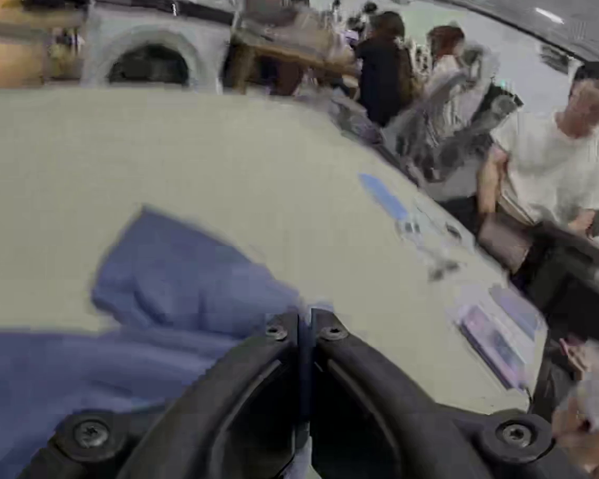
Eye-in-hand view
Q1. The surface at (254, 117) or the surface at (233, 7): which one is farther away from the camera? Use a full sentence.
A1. Seen from the camera, of the surface at (254, 117) and the surface at (233, 7) the further one is the surface at (233, 7).

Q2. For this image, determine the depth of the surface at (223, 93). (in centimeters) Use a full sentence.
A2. The z-distance from the camera to the surface at (223, 93) is 78.4 centimetres.

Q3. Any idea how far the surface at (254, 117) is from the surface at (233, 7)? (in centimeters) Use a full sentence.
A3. The surface at (254, 117) and the surface at (233, 7) sit about 63.0 centimetres from each other.

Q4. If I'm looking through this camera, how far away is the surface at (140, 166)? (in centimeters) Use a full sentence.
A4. The surface at (140, 166) appears at a camera distance of 41.6 centimetres.

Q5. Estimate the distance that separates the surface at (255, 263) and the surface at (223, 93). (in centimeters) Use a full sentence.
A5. As the crow flies, the surface at (255, 263) to the surface at (223, 93) is 63.5 centimetres.

